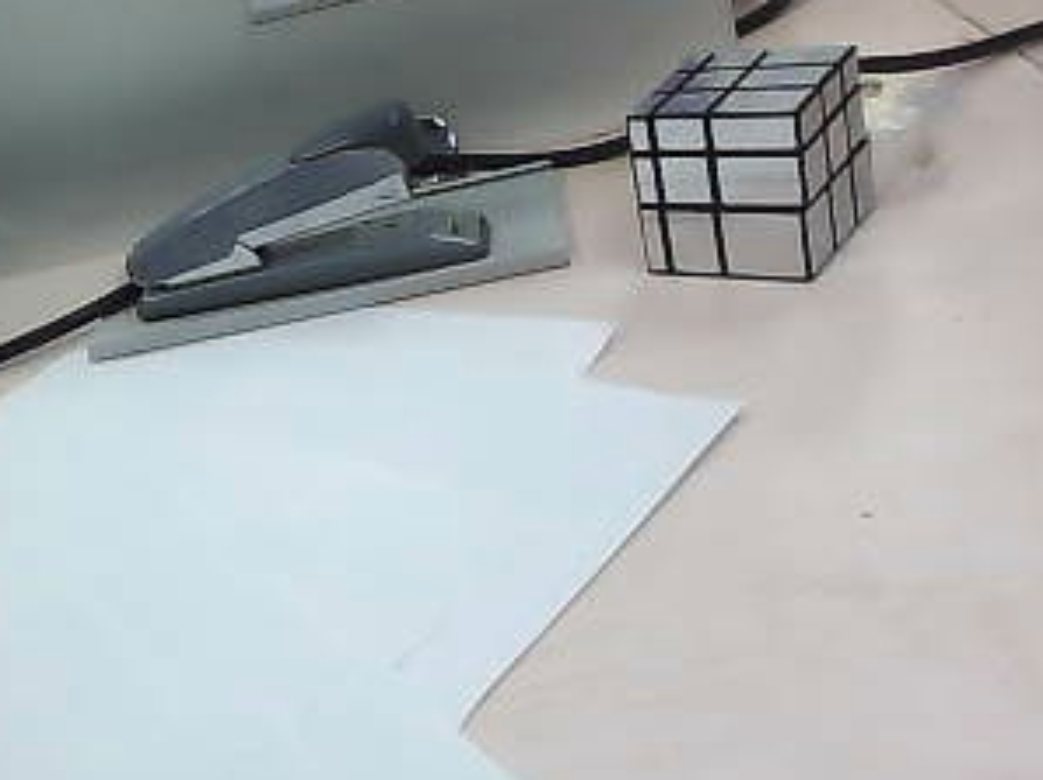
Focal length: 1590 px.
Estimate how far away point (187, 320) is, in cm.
60.1
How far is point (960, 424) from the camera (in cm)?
41.9
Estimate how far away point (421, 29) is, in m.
0.649
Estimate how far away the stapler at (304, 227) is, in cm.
57.9
